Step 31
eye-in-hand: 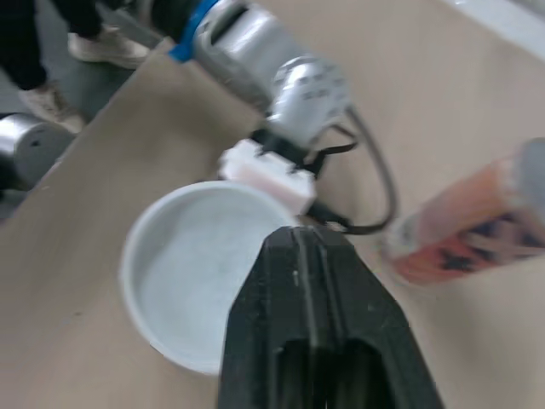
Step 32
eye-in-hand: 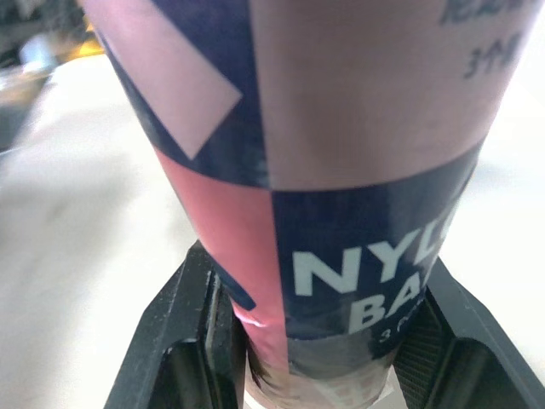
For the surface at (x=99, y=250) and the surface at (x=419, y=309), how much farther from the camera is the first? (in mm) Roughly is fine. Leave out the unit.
150
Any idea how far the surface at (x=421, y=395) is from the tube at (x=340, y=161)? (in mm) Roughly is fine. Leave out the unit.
56
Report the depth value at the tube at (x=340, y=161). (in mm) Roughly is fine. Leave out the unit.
33
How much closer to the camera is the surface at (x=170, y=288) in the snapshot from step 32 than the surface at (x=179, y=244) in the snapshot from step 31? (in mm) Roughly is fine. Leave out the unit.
66
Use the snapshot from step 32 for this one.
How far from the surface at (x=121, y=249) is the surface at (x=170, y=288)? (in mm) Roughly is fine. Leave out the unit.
168
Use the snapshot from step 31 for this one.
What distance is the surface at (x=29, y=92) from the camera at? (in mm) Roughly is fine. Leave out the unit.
892
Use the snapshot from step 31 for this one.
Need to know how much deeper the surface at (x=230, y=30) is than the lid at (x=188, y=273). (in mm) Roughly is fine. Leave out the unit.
104
